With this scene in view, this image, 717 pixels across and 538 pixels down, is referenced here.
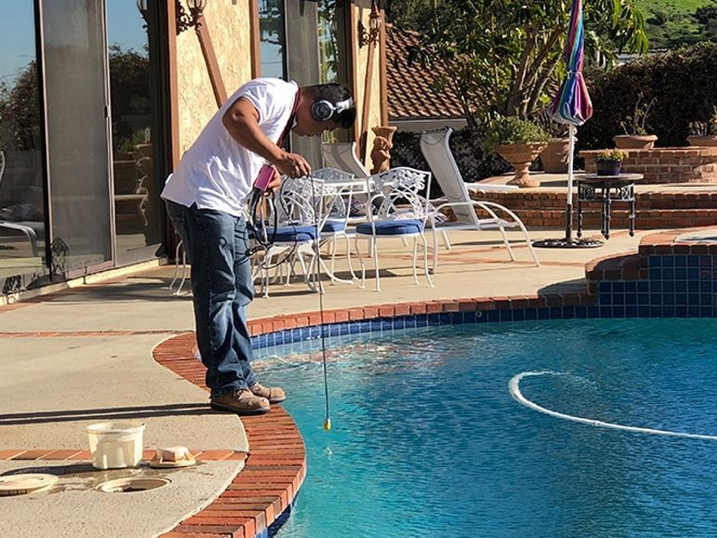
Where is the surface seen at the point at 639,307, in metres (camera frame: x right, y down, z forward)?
(1.95, 0.27, 8.76)

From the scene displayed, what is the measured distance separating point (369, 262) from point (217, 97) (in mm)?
2313

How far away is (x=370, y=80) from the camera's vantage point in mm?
16984

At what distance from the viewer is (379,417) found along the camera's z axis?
19.6 feet

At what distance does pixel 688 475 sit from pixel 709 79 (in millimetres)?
17005

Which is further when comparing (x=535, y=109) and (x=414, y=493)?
(x=535, y=109)

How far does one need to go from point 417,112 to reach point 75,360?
80.1ft

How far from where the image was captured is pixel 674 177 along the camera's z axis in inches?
613

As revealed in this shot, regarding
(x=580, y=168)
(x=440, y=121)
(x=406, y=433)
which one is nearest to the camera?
(x=406, y=433)

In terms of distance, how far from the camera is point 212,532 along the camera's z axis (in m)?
3.59

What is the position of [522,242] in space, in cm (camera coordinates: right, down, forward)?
(156, -25, 1205)

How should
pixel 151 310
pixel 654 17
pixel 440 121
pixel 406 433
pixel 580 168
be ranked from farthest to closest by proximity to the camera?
pixel 654 17, pixel 440 121, pixel 580 168, pixel 151 310, pixel 406 433

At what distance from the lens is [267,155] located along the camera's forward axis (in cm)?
478

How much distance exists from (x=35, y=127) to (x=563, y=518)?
19.7 ft

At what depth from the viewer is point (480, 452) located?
5.32 m

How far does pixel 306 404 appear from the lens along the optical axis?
627 cm

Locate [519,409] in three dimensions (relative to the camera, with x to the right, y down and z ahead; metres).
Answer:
(0.77, 0.67, 6.05)

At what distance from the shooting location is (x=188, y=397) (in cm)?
543

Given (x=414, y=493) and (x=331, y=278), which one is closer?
(x=414, y=493)

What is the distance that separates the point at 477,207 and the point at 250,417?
10551mm

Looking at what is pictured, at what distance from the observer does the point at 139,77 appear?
10.7 metres

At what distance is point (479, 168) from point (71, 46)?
41.4 ft

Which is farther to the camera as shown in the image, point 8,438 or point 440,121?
point 440,121
